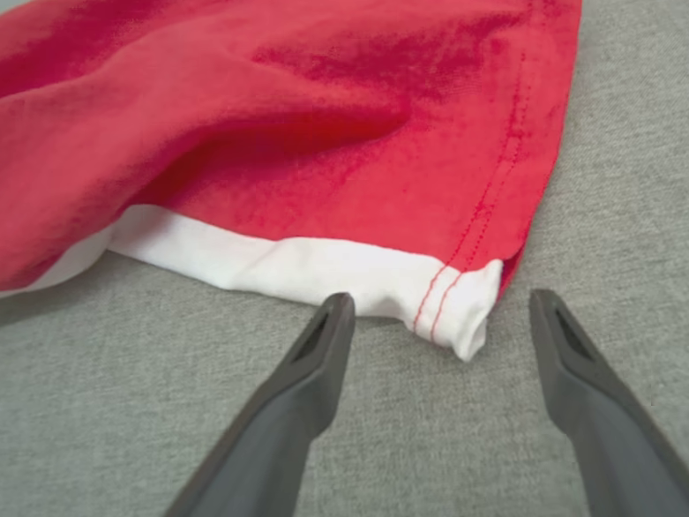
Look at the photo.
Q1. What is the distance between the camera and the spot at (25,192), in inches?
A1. 6.7 in

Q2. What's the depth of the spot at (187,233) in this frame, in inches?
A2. 6.6 in

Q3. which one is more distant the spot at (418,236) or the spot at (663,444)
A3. The spot at (418,236)

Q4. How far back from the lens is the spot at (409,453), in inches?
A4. 4.1 in

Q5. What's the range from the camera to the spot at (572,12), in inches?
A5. 5.5 in

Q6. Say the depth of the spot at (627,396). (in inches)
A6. 2.7 in

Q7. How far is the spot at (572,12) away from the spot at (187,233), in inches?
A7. 6.1 in

